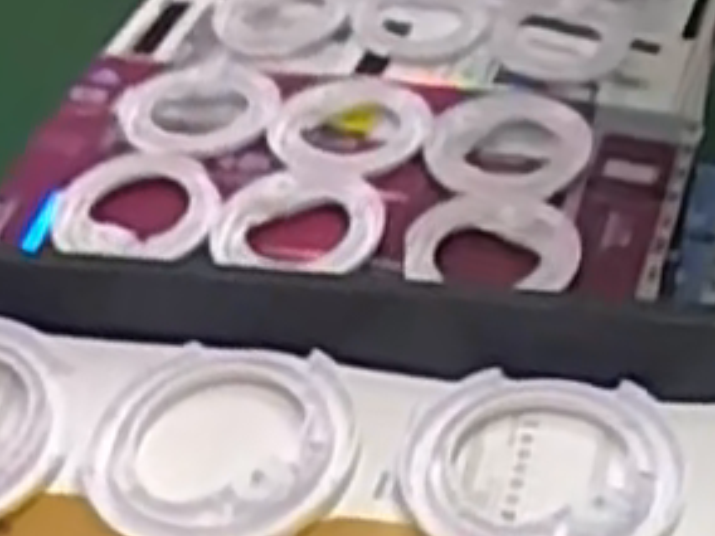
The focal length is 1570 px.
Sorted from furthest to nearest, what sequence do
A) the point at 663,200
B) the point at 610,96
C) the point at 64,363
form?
1. the point at 610,96
2. the point at 663,200
3. the point at 64,363

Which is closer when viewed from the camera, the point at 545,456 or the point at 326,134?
the point at 545,456

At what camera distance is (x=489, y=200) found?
122.0 centimetres

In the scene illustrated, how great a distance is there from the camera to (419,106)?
51.86 inches

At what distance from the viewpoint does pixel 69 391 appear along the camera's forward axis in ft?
2.686

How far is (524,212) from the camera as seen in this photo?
3.923 ft

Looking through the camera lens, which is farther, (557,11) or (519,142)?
(557,11)

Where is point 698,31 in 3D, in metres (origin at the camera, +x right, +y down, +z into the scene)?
(0.326, -0.226, 1.494)

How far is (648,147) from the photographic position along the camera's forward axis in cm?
129.2

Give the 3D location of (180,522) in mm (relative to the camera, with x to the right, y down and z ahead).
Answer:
(-83, 120, 740)

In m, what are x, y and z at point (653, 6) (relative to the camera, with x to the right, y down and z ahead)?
(0.284, -0.251, 1.505)

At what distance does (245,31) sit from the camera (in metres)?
1.540

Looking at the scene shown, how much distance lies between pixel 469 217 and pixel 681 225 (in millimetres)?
173

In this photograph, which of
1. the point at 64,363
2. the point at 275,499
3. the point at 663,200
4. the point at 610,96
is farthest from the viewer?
the point at 610,96

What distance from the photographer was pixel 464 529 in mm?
723

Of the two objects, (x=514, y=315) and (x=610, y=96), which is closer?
(x=514, y=315)

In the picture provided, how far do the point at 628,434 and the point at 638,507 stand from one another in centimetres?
5.1

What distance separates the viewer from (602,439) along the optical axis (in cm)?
76.9

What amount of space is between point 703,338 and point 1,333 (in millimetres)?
373

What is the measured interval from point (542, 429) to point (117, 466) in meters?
0.209

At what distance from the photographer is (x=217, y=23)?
155.8 centimetres

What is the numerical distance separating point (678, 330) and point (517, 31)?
2.569 ft

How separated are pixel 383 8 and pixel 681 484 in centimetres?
86.5
